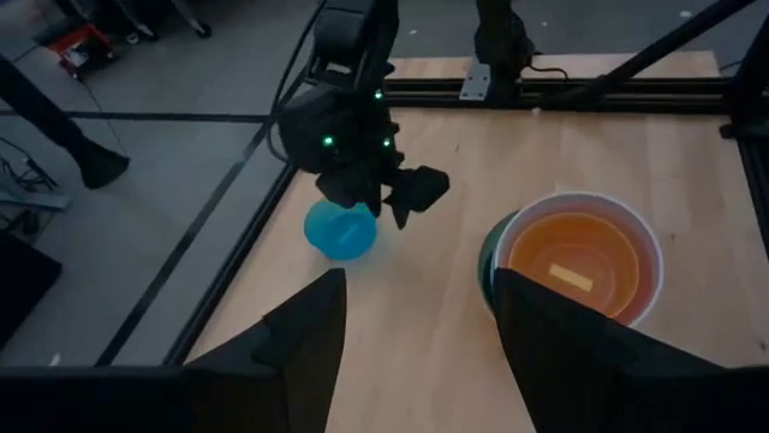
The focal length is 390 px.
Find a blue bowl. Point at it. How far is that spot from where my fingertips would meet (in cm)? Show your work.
Where the fingertips would meet: pixel (423, 288), depth ≈ 11.0 cm
Blue bowl: pixel (340, 229), depth ≈ 59.1 cm
Forward = object depth − fingertip depth = 59.1 − 11.0 = 48.1 cm
Right of the fingertips ≈ -8.1 cm
Down from the fingertips ≈ -0.6 cm
Distance = √(forward² + right² + down²) = √(48.1² + (-8.1)² + (-0.6)²) = 48.8 cm
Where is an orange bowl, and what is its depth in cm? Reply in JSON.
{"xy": [572, 253], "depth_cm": 42.3}
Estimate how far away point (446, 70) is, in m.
0.86
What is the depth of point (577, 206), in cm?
41.0
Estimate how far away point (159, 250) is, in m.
1.78
